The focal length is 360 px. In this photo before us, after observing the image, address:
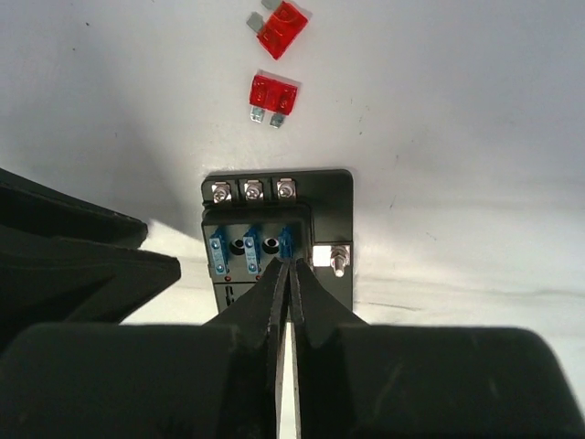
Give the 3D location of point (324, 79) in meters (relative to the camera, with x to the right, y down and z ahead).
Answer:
(0.012, -0.059, 0.148)

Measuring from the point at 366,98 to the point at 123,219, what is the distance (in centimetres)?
12.2

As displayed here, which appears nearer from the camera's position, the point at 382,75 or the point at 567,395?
the point at 567,395

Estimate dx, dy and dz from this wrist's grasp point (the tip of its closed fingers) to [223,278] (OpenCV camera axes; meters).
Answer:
(-0.029, 0.009, 0.023)

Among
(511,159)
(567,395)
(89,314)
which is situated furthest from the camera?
(511,159)

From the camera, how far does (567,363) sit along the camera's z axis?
32 millimetres

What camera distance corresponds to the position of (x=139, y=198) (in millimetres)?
177

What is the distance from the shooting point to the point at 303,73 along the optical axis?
0.148 meters

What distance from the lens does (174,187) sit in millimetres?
174

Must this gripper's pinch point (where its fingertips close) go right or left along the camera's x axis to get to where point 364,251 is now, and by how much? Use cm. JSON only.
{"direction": "right", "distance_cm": 4.1}

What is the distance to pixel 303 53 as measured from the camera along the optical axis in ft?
0.474

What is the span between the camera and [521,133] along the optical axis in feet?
0.504

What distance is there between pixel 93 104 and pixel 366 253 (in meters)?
0.146

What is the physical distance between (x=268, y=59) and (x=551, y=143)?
5.01 inches

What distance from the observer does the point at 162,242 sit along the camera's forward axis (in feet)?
0.617

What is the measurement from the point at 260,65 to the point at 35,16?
9.2 centimetres

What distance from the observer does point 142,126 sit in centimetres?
16.1

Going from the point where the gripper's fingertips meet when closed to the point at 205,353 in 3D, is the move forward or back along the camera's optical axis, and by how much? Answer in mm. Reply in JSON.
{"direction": "back", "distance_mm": 110}

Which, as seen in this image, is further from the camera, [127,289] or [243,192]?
[243,192]

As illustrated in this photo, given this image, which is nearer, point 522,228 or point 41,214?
point 41,214

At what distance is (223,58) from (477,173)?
4.81 inches

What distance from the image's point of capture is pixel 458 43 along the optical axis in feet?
0.459

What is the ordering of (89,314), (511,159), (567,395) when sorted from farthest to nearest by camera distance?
(511,159), (89,314), (567,395)

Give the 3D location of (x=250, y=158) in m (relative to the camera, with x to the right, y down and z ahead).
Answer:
(-0.020, -0.029, 0.165)

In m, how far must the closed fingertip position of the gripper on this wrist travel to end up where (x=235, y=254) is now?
0.027

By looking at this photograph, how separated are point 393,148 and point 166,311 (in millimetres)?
154

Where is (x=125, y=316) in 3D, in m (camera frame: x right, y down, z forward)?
(-0.072, 0.041, 0.152)
